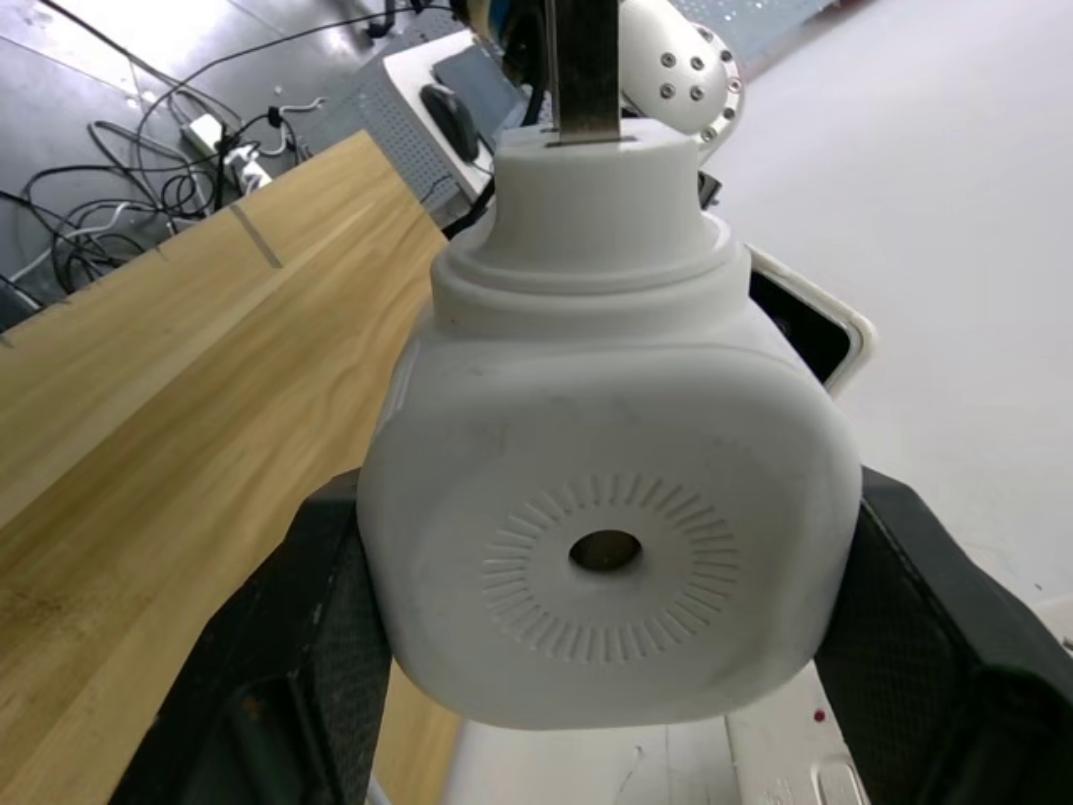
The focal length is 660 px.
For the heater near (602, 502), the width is 5.0 centimeters.
